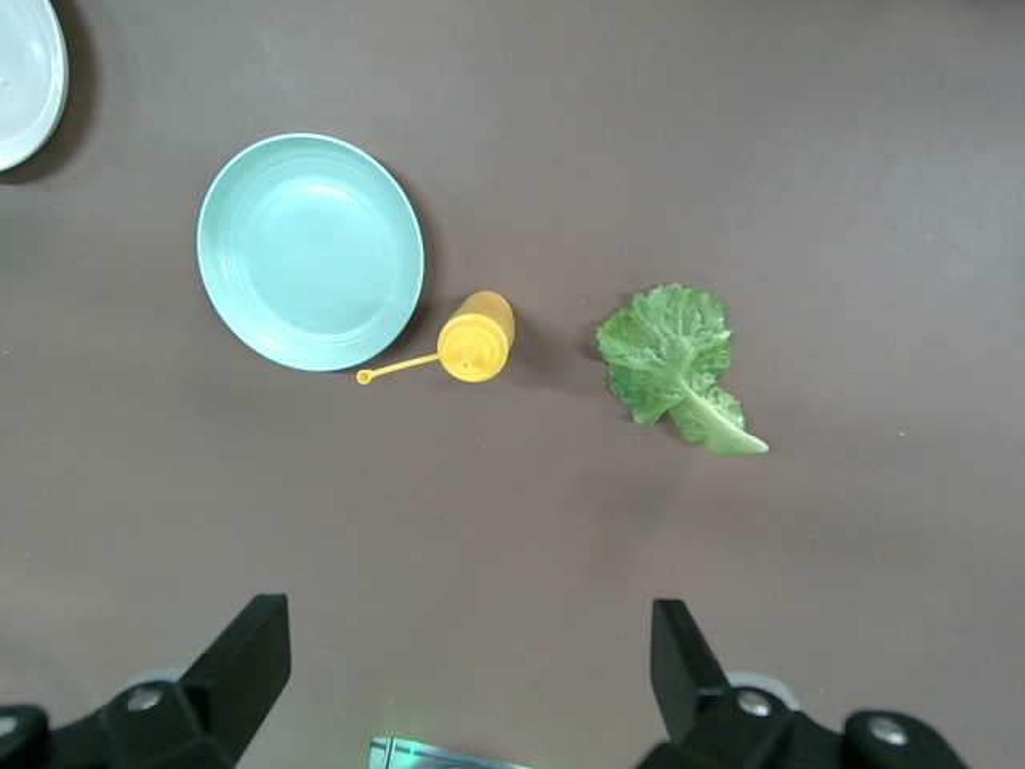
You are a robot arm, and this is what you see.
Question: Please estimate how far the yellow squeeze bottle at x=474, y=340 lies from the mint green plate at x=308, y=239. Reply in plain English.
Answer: About 22.6 cm, straight-line.

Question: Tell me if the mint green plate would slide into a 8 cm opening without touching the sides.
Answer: no

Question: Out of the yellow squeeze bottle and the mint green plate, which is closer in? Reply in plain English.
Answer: That would be the yellow squeeze bottle.

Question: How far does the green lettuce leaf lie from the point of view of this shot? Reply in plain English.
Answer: The camera is 53.3 cm from the green lettuce leaf.

